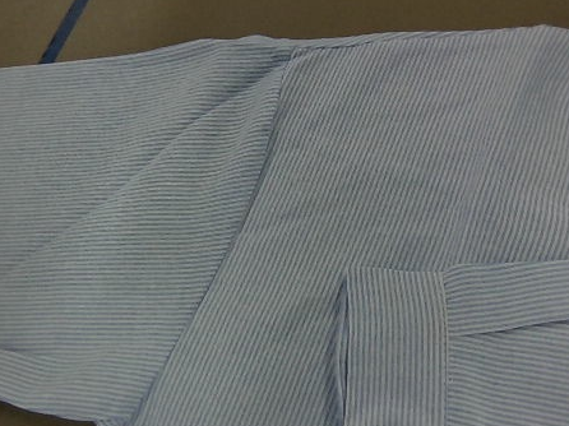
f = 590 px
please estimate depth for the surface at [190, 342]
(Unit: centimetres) Roughly 28.6 centimetres
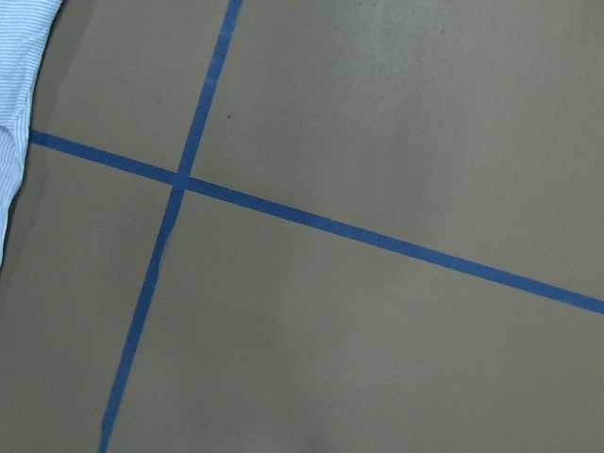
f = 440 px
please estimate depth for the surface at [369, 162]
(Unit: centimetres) Roughly 33.1 centimetres
